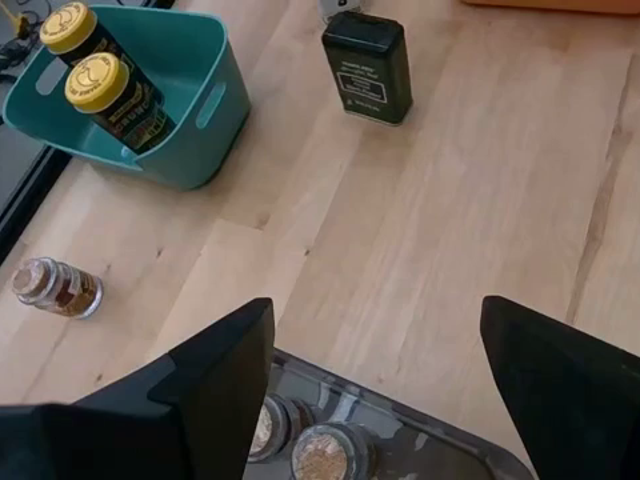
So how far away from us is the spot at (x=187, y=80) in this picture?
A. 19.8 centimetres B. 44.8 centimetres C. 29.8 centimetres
B
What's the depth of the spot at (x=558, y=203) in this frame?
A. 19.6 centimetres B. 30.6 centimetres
B
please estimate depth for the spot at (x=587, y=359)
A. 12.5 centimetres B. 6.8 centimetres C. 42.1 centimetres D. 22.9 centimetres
B
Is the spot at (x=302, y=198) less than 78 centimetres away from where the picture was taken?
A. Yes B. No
A
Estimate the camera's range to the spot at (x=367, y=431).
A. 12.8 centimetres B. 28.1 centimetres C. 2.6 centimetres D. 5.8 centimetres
B
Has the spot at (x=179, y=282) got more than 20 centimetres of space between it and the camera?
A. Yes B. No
A
